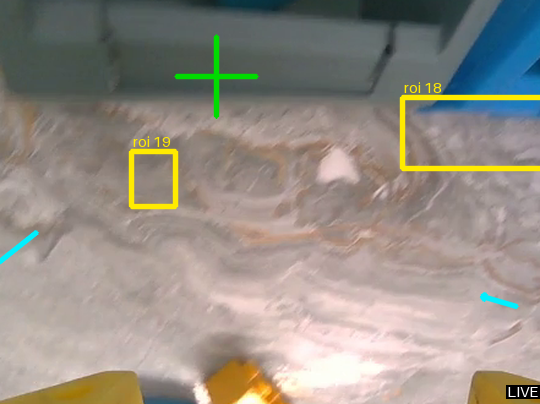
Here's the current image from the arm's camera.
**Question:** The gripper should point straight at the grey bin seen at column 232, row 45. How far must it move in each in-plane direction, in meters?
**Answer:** Left by 0.023 m; up by 0.055 m.

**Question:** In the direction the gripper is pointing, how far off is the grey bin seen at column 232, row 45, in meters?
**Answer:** Around 0.089 m.

